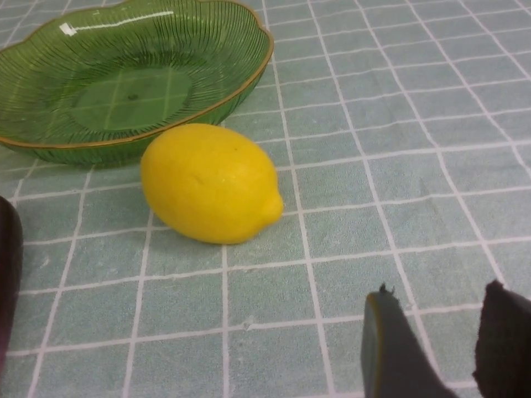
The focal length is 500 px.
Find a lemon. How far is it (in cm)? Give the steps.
Position in the image: (208, 173)
Edge pixels: (145, 197), (275, 170)
Apparent span = sqrt((275 - 145)^2 + (197 - 170)^2) = 133 px
Actual span: about 7.6 cm
Distance from the camera = focal length * actual span / apparent span = 500 * 7.6 / 133 = 28.6 cm
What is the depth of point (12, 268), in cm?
28.3
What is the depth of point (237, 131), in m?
0.389
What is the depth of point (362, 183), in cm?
32.7
